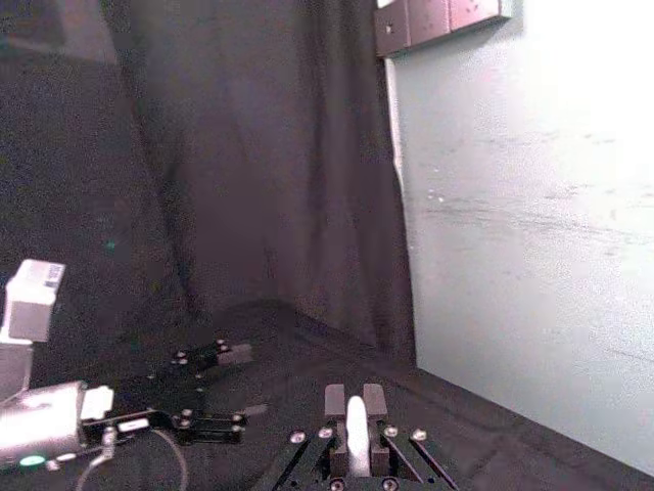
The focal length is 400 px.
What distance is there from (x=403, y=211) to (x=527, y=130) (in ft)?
0.997

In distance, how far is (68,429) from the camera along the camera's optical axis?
12.81 inches

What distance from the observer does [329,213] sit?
0.906 metres

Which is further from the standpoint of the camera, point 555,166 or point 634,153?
point 555,166

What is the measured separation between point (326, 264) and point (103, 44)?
0.593m

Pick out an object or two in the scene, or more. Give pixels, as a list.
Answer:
- handle (355,426)

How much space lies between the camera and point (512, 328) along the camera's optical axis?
2.556 feet

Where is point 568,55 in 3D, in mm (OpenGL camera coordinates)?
(360, 283, -592)

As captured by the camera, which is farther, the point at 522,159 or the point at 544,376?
the point at 544,376

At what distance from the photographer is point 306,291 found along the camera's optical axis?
93.6 centimetres

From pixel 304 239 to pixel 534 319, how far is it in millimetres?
490

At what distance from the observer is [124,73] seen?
685mm

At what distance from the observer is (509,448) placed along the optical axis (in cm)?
40.2

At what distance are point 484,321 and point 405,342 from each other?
0.206 m

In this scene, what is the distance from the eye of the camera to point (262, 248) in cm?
89.0

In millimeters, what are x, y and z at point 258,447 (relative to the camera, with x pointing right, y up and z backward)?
(-79, -231, -459)

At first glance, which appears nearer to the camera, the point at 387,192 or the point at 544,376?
the point at 544,376

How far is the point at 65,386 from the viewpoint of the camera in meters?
0.346
